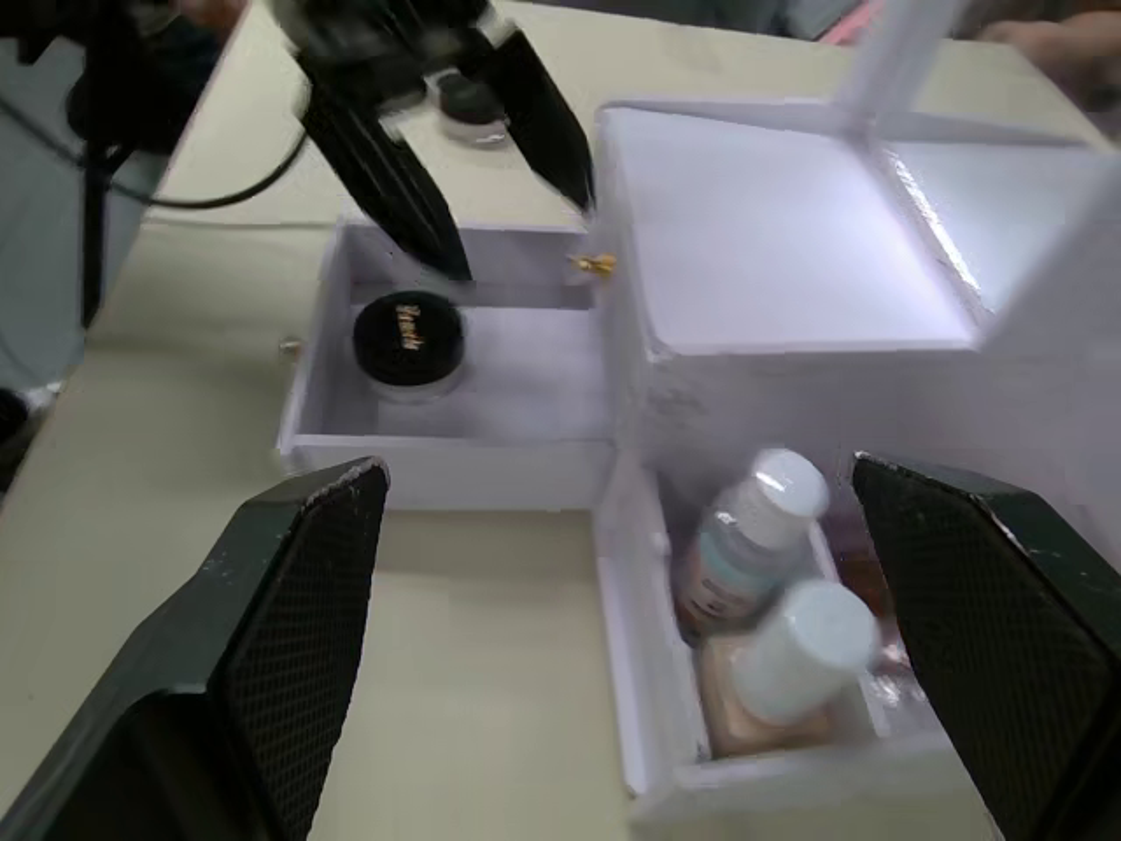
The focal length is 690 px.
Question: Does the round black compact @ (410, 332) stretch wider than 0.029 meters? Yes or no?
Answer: Yes

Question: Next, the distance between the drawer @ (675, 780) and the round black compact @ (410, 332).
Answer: 0.218 meters

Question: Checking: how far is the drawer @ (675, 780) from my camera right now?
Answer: 0.196 meters

